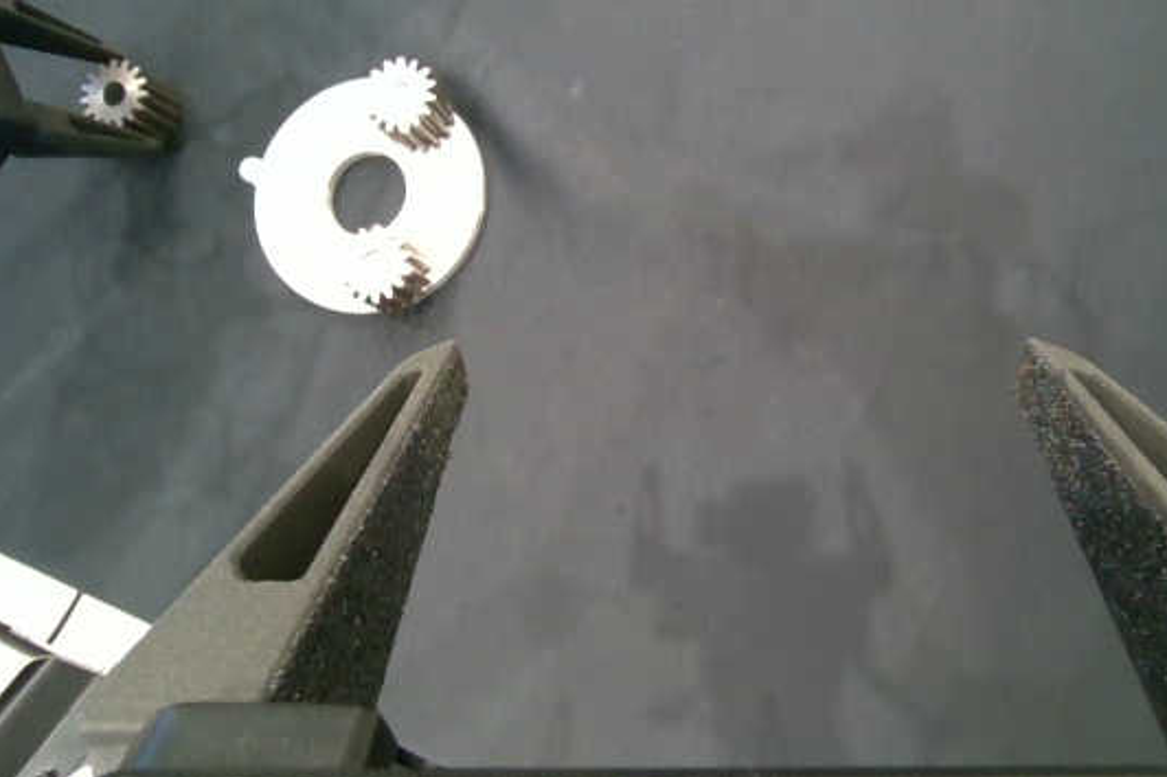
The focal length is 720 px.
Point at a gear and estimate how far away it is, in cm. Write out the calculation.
Location: (413, 113)
Edges: (375, 122), (440, 89)
Span in pixels = sqrt((440 - 375)**2 + (122 - 89)**2) = 73 px
Physical span ~ 4.0 cm
Distance = focal length * physical span / span in pixels = 720 * 4.0 / 73 = 39.5 cm
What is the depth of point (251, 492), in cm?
40.8
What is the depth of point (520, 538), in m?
0.387
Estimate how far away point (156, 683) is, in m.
0.066
